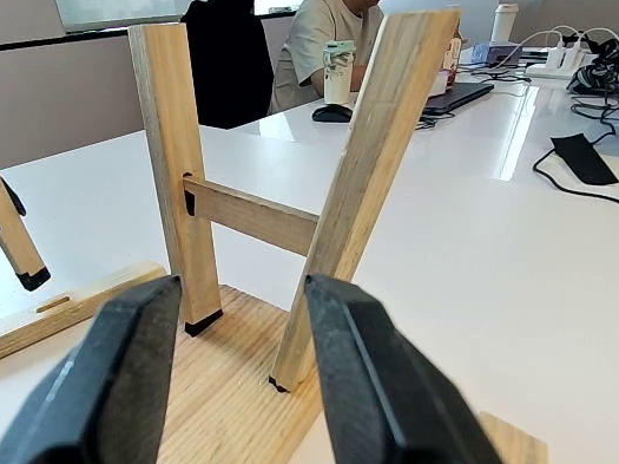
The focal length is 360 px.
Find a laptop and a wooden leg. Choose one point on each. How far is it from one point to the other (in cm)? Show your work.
Laptop: pixel (466, 92), depth: about 89.7 cm
Wooden leg: pixel (413, 39), depth: about 12.6 cm
Offset in the image plane: about 58.2 cm
Depth offset = 89.7 - 12.6 = 77.1 cm
Straight-line distance = sqrt(offset in the image plane^2 + depth offset^2) = sqrt(58.2^2 + 77.1^2) = 96.6 cm
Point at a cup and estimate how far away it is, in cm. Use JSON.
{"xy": [340, 51], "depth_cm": 89.6}
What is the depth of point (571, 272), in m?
0.350
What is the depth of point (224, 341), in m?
0.267
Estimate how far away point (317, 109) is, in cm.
87.4
